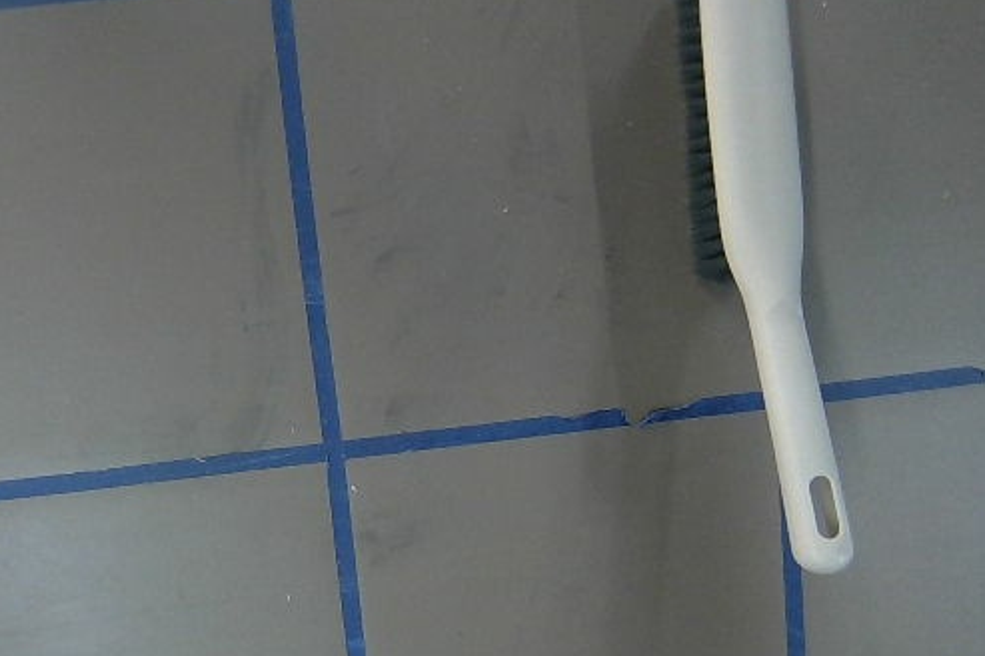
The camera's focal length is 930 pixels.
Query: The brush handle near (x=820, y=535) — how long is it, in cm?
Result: It's 12.2 centimeters long.
